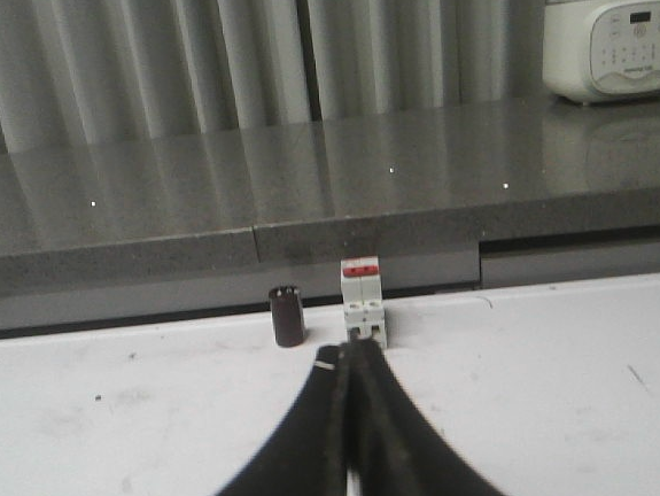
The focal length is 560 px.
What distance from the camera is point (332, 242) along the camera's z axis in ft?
1.892

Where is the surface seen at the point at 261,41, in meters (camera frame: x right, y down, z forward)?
(-0.140, -0.421, 1.149)

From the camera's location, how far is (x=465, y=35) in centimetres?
115.8

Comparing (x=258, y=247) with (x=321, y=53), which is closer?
(x=258, y=247)

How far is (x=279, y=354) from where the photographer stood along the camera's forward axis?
1.730 ft

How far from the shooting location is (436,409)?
0.428 meters

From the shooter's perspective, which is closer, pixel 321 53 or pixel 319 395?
pixel 319 395

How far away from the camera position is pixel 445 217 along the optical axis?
562 mm

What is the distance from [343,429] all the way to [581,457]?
1.128 ft

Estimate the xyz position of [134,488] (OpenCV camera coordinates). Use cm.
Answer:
(-13.2, 16.3, 39.4)

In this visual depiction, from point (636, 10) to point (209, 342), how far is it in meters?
0.798

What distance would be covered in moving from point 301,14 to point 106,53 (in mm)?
415

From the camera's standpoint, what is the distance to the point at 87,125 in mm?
1192

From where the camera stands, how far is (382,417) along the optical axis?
0.084 metres

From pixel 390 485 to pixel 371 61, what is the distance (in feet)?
3.780

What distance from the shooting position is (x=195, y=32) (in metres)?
1.124

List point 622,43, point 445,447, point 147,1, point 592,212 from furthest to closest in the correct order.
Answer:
point 147,1 → point 622,43 → point 592,212 → point 445,447

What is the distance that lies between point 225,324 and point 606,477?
1.230 ft

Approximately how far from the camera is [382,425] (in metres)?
0.081

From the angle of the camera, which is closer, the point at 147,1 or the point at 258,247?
the point at 258,247

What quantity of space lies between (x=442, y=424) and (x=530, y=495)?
8.1 cm

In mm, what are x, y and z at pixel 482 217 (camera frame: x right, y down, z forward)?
(152, -30, 560)

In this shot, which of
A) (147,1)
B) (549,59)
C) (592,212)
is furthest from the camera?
(147,1)
